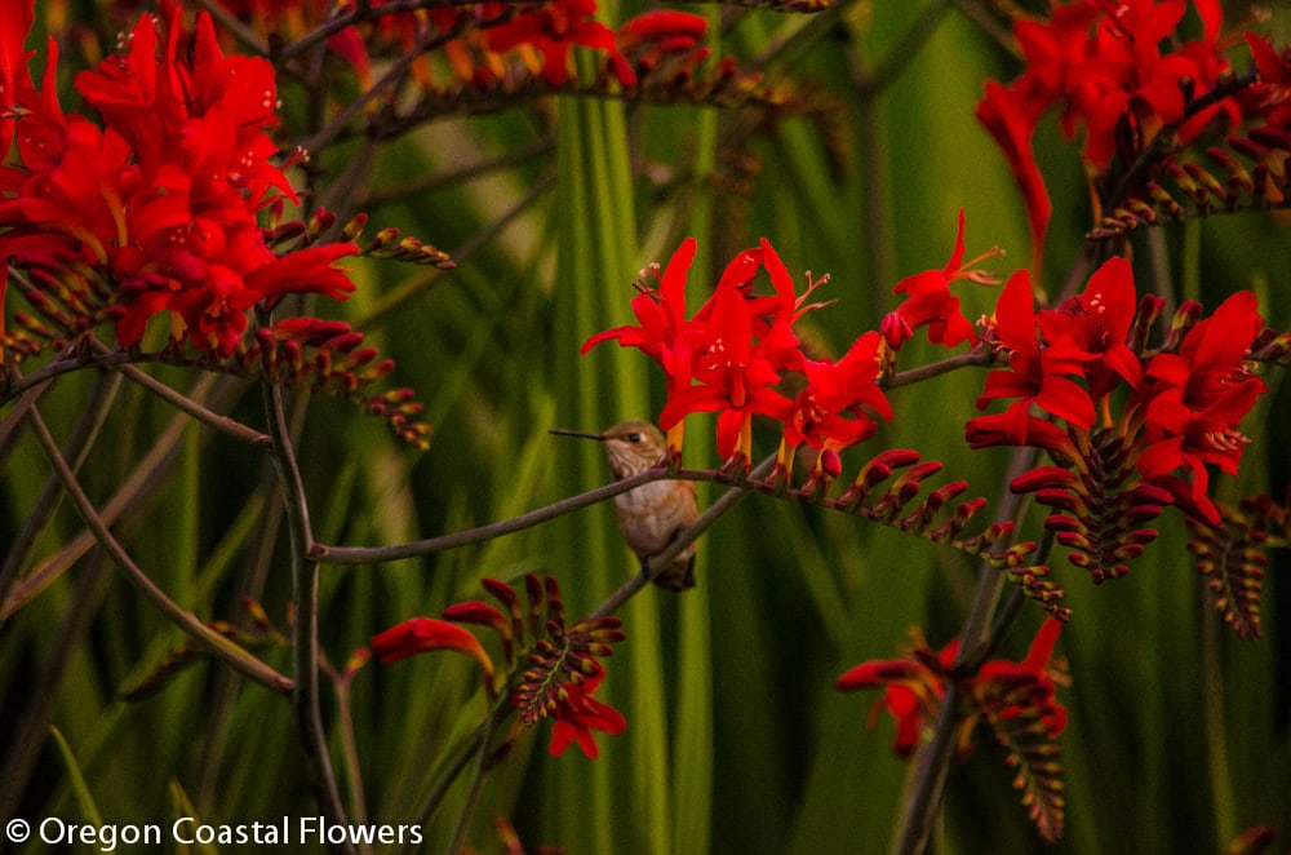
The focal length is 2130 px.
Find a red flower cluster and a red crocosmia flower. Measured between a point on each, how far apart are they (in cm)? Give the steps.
Red flower cluster: pixel (750, 360), depth ≈ 77.3 cm
Red crocosmia flower: pixel (1202, 399), depth ≈ 78.6 cm
Gap across the image ≈ 16.8 cm
Depth gap = 78.6 - 77.3 = 1.3 cm
Distance = √(gap across the image² + depth gap²) = √(16.8² + 1.3²) = 16.9 cm
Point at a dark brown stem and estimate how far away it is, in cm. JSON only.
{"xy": [143, 577], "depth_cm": 75.5}
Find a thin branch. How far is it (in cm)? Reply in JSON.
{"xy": [480, 531], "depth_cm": 74.3}
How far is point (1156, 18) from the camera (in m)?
0.896
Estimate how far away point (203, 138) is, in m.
0.734
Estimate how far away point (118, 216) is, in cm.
73.3
